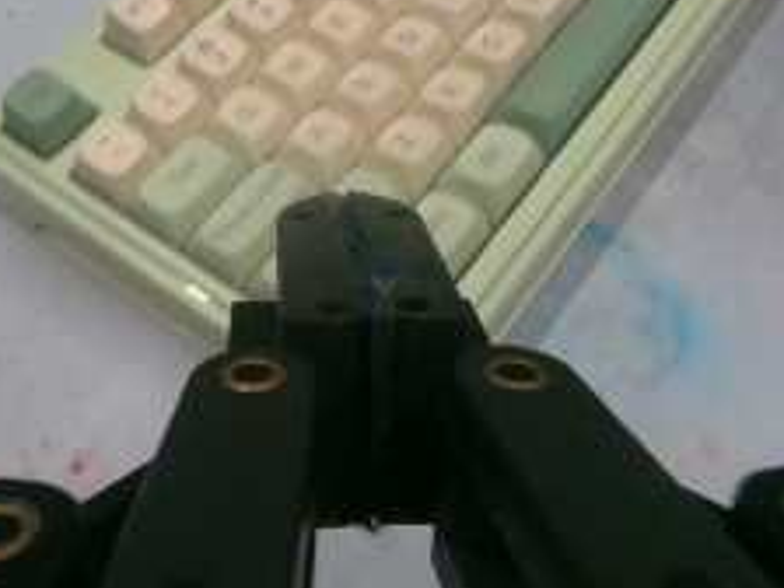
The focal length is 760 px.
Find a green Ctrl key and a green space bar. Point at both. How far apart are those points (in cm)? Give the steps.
Green Ctrl key: pixel (47, 110), depth ≈ 19.0 cm
Green space bar: pixel (544, 106), depth ≈ 18.0 cm
Gap across the image ≈ 12.1 cm
Depth gap = 19.0 - 18.0 = 1.0 cm
Straight-line distance = √(gap across the image² + depth gap²) = √(12.1² + 1.0²) = 12.1 cm
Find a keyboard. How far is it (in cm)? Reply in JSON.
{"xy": [421, 47], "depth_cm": 19.2}
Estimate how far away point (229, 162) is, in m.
0.18
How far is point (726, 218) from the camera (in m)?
0.19
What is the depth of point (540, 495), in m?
0.06
